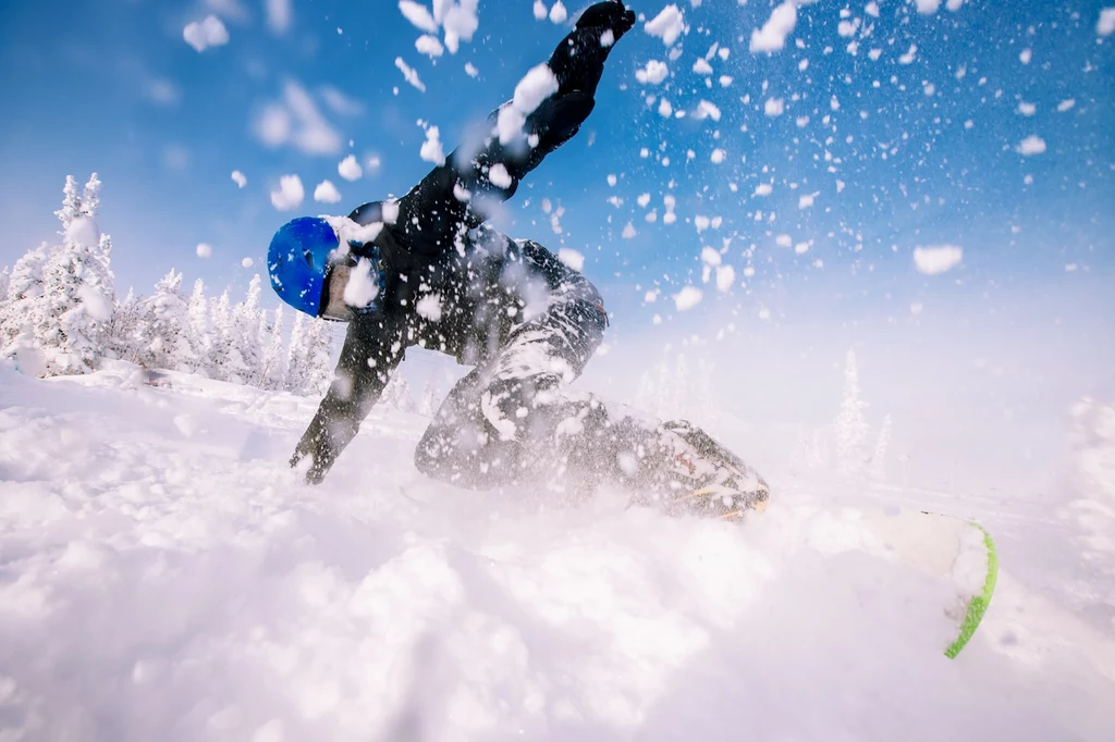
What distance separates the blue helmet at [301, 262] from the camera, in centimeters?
roughly 128.1 cm
